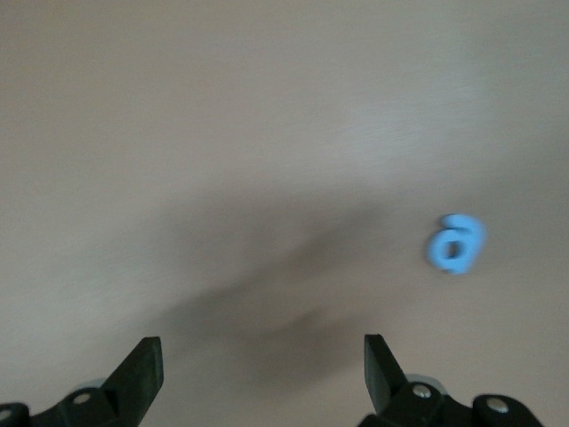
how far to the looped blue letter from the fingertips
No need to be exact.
13 cm
